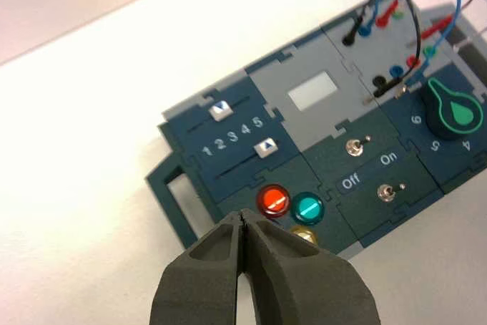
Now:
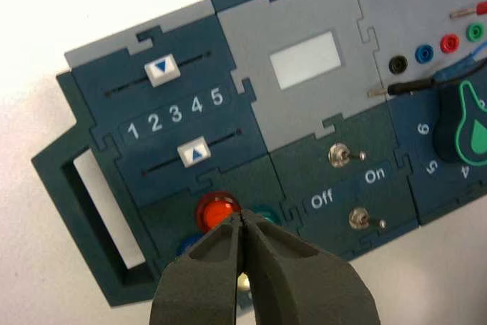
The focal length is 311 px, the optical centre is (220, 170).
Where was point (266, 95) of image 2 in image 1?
[290, 116]
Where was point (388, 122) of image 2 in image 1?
[386, 119]
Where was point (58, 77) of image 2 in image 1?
[160, 127]
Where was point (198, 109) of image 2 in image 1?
[247, 131]
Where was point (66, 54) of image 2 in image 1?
[162, 113]
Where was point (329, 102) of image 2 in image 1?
[336, 113]
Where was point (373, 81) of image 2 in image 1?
[364, 94]
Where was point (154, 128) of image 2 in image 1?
[220, 147]
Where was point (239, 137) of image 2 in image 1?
[278, 145]
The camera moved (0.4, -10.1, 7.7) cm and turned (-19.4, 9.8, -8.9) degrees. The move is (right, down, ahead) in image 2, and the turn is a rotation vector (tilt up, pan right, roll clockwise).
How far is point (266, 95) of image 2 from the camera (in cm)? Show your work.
Match in image 1: (290, 116)
Lens distortion: small
Without the rotation = (290, 116) rotated by (19.4, -9.8, 8.9) degrees = (257, 8)
Parallax in y = 8 - 95 = -87 px
Pixels from centre = 8 - 170 = -162 px
Depth = (focal length · move down - pixels from centre · move ahead) / parallax = (311 · (-10.1) - (-162) · 7.7) / (-87) = (-3141.1 - (-1247.4)) / (-87) = -1893.7 / (-87) = 21.8 cm
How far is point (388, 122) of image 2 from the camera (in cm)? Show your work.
Match in image 1: (386, 119)
Lens distortion: small
Without the rotation = (386, 119) rotated by (19.4, -9.8, 8.9) degrees = (350, 34)
Parallax in y = 34 - 122 = -88 px
Pixels from centre = 34 - 170 = -136 px
Depth = (focal length · move down - pixels from centre · move ahead) / parallax = (311 · (-10.1) - (-136) · 7.7) / (-88) = (-3141.1 - (-1047.2)) / (-88) = -2093.9 / (-88) = 23.8 cm
